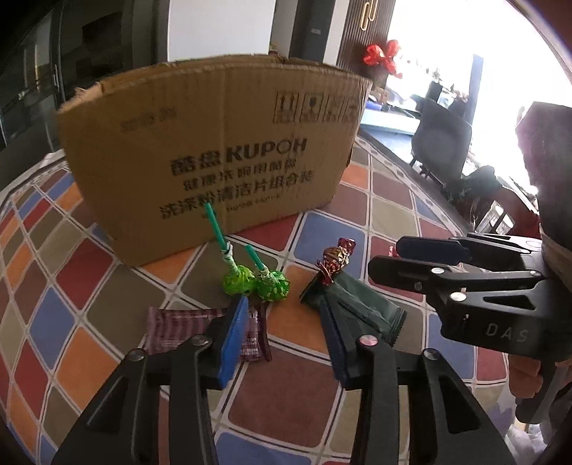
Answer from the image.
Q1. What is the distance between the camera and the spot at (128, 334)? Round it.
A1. 13 centimetres.

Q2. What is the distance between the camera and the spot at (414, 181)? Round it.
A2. 33 centimetres.

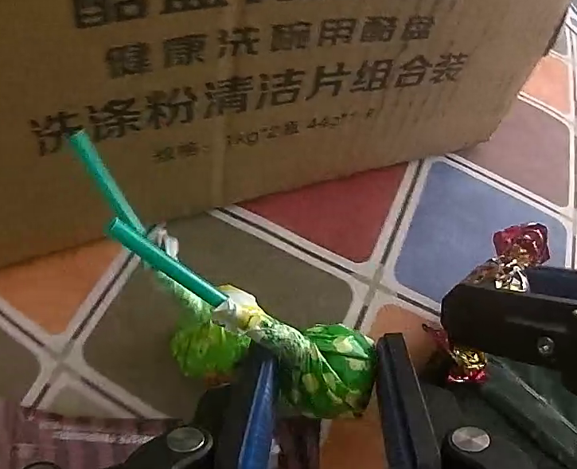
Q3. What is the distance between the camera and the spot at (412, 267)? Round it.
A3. 17 centimetres.

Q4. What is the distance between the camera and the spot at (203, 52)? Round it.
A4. 11 centimetres.

